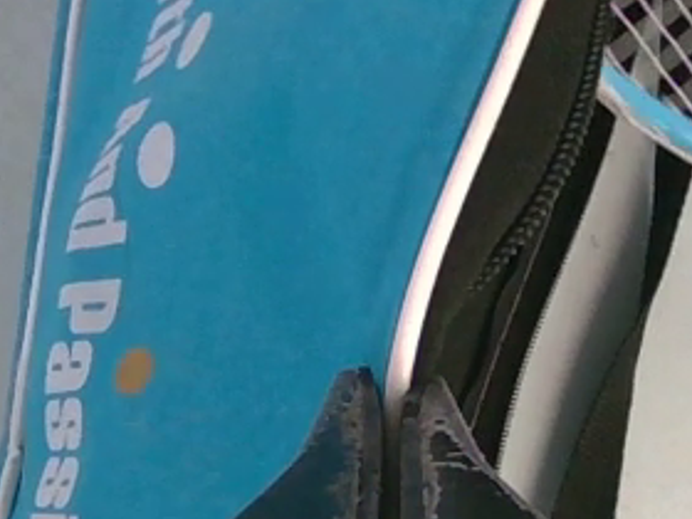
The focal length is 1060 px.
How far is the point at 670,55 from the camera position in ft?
1.127

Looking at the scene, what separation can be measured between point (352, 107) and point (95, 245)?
6.5 cm

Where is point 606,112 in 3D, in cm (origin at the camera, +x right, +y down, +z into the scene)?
(8.4, -4.7, 33.8)

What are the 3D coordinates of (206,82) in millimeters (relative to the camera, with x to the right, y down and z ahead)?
(-24, -30, 185)

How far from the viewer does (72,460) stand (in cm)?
18.1

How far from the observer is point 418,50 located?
5.86 inches

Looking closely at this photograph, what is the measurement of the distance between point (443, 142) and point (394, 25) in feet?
0.074

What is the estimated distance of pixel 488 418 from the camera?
0.316 meters

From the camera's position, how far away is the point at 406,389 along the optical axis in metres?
0.131

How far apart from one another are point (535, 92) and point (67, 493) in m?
0.101

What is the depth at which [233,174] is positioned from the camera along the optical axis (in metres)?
0.170

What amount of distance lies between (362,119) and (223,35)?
0.144 ft

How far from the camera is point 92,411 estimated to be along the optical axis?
181mm

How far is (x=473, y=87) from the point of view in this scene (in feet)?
0.462

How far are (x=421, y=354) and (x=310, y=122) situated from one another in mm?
44

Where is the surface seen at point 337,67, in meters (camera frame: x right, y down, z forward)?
(-0.001, -0.029, 0.159)

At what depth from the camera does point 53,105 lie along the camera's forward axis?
32.3 centimetres
